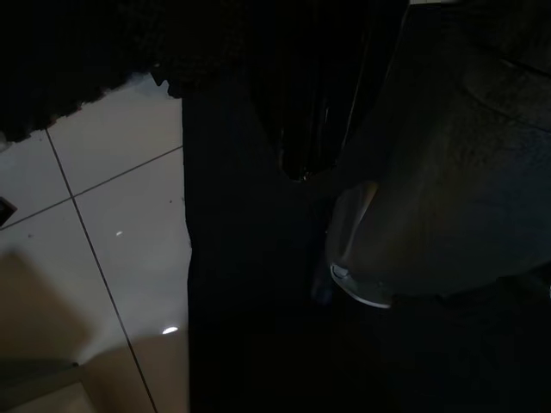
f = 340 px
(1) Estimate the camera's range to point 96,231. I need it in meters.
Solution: Looks like 0.643 m.
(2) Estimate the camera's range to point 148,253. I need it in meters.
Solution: Looks like 0.631 m.
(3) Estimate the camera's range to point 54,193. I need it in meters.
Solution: Looks like 0.662 m.
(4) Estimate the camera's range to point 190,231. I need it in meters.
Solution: Looks like 0.641 m.
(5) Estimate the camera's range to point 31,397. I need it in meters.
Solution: Looks like 0.415 m.
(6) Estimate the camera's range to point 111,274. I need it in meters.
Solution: Looks like 0.621 m.
